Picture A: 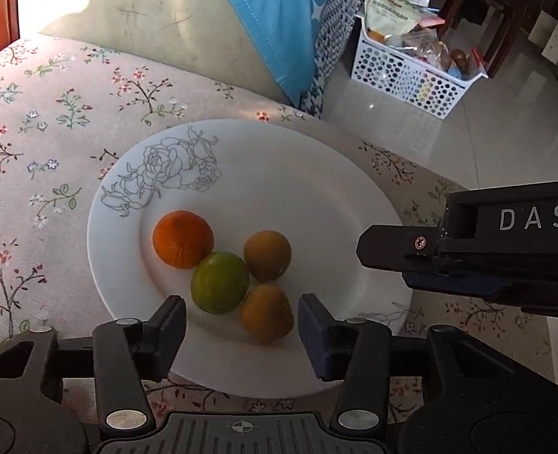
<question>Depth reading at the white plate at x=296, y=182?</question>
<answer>~28.9 cm.</answer>
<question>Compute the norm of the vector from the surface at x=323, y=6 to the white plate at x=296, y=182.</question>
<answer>~15.9 cm.</answer>
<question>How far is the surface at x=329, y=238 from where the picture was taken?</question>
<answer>~26.5 cm.</answer>
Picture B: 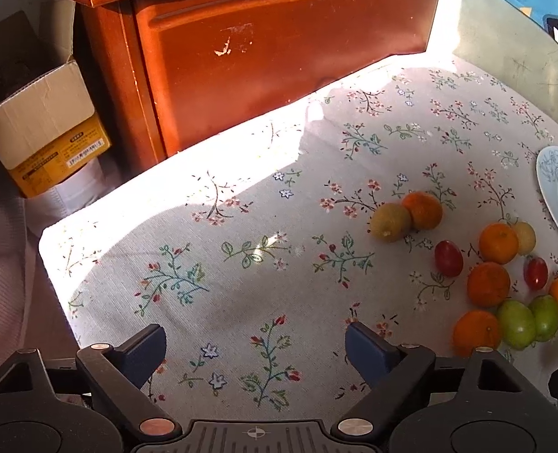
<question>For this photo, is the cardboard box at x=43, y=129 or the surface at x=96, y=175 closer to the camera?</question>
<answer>The cardboard box at x=43, y=129.</answer>
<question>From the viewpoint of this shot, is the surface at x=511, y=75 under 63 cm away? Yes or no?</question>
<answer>Yes.</answer>
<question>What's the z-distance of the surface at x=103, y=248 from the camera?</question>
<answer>~21.5 cm.</answer>
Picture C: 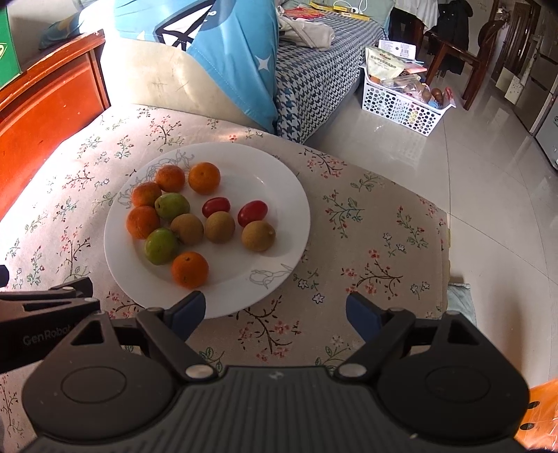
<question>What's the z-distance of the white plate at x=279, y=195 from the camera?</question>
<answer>~26.0 cm.</answer>
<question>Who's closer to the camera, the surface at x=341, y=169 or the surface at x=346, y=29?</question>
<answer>The surface at x=341, y=169.</answer>
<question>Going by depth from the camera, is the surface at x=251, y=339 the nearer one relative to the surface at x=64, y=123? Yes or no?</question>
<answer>Yes.</answer>
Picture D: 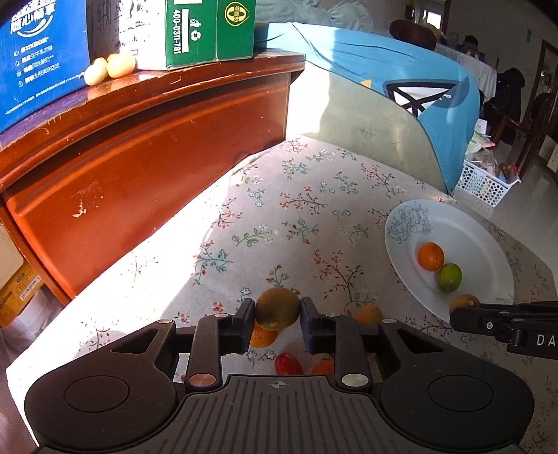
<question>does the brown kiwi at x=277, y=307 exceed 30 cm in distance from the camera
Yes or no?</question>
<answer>No.</answer>
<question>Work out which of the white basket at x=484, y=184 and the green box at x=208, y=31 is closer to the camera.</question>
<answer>The green box.</answer>
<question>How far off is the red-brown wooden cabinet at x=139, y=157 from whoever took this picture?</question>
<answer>~23.1 cm.</answer>
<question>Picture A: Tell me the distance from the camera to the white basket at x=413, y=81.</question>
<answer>~112.6 cm.</answer>
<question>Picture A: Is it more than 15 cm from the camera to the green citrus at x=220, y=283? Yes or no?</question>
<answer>Yes.</answer>
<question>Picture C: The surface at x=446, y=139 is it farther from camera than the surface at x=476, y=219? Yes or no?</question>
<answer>Yes.</answer>
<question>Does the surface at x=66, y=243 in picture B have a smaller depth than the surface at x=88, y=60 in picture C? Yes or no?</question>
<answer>Yes.</answer>
